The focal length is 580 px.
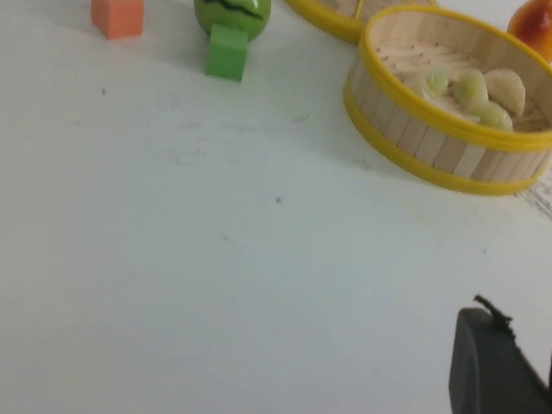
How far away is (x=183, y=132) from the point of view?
1.625ft

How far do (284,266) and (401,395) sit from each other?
0.12 m

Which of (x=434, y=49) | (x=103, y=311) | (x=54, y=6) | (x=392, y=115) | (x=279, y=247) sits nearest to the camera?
(x=103, y=311)

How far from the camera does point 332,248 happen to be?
1.452 feet

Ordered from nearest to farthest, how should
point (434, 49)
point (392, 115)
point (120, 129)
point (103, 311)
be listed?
point (103, 311) → point (120, 129) → point (392, 115) → point (434, 49)

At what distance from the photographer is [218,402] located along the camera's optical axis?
1.101ft

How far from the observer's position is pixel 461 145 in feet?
1.64

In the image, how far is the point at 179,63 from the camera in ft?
1.86

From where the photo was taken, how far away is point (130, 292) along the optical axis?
14.72 inches

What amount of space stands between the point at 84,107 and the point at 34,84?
0.155 feet

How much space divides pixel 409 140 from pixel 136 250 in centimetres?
26.2

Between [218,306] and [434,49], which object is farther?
[434,49]

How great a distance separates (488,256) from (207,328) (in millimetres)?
250

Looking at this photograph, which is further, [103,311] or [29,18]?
[29,18]

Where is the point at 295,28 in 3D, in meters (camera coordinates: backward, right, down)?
(-0.673, 0.023, -0.208)

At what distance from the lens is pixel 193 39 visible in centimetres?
60.2

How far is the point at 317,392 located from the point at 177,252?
0.13 meters

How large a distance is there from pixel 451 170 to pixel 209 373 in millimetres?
294

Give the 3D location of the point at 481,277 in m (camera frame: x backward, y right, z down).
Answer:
(-0.459, 0.165, 0.057)

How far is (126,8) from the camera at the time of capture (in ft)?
1.81

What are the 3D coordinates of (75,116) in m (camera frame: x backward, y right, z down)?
(-0.476, -0.161, -0.073)

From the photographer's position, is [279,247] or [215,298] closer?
[215,298]

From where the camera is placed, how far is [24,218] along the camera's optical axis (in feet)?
1.30
